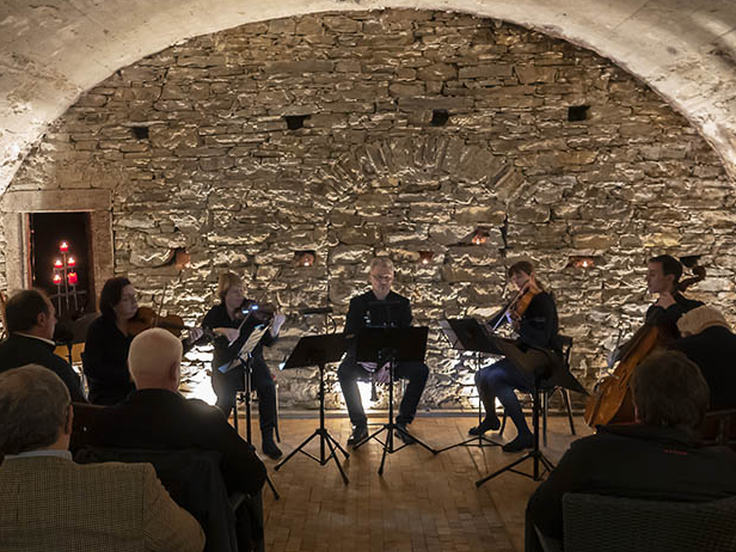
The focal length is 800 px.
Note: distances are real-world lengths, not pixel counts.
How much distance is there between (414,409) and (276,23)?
3563mm

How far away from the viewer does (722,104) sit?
20.9 feet

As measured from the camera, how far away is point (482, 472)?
5373 millimetres

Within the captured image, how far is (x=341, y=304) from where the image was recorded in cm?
722

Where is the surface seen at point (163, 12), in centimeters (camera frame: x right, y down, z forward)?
(-155, -199, 596)

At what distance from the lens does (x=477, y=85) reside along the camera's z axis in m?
7.09

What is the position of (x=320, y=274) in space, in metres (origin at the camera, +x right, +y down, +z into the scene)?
(-0.43, -0.02, 7.20)

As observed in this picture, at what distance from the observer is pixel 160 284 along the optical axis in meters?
7.24

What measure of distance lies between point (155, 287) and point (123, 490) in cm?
545

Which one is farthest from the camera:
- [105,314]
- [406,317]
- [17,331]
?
[406,317]

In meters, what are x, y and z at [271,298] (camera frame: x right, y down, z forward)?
(-0.88, 0.20, 7.21)

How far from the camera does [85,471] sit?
197cm

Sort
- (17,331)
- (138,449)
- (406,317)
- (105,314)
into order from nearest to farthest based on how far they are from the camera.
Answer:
(138,449) → (17,331) → (105,314) → (406,317)

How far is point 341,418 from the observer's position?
268 inches

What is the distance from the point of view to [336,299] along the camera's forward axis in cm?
721

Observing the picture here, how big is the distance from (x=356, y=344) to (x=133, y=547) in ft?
10.3

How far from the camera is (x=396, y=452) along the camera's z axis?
5.81 m

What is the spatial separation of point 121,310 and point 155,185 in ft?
7.82

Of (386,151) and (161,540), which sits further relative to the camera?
(386,151)

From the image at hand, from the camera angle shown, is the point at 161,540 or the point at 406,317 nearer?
the point at 161,540

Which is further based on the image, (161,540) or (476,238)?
(476,238)

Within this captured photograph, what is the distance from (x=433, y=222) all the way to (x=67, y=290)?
351 centimetres

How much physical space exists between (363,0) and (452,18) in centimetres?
87
